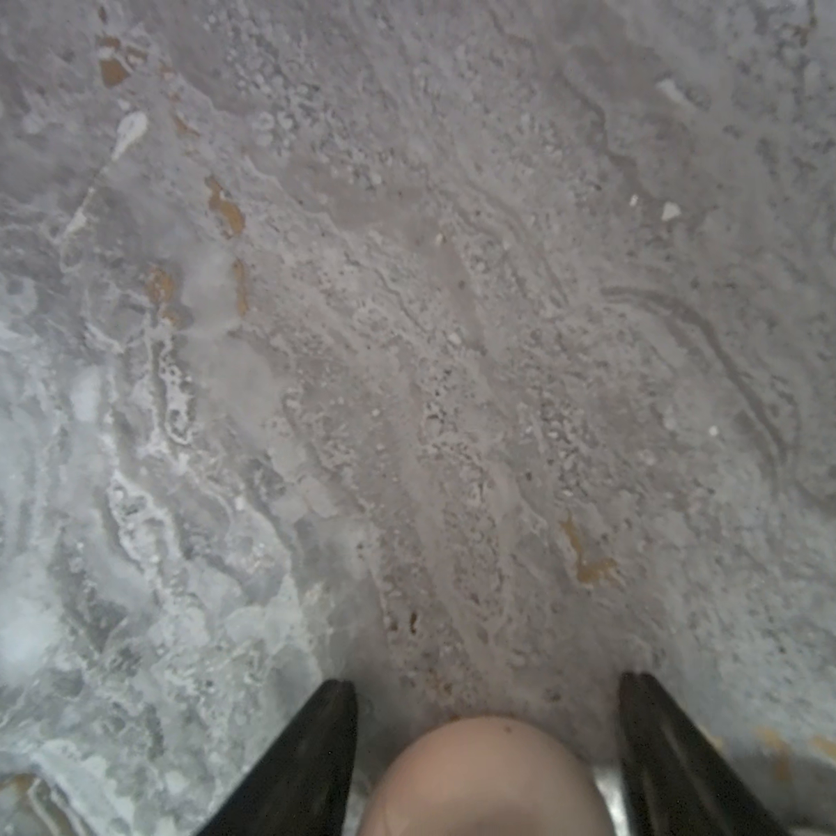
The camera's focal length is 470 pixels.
Q1. How far are the fingers' ends from the pink case at x=486, y=782 in cm? Reply in plain English.
A1. It measures 1.7 cm.

